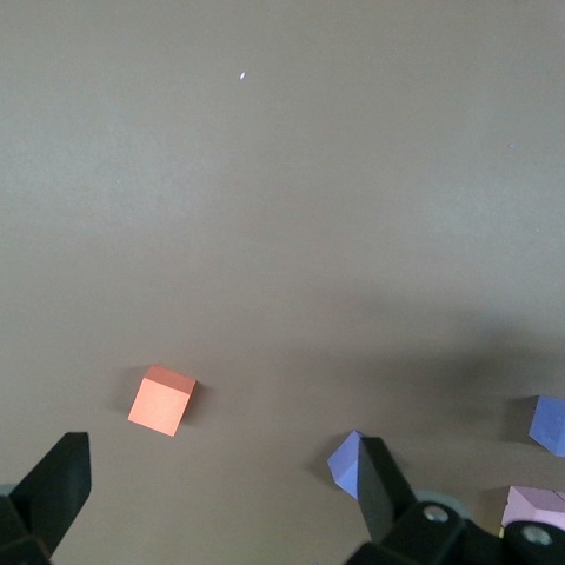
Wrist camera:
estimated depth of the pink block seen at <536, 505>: 0.605 metres
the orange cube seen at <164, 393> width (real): 0.061 metres
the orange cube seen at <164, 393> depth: 0.567 metres
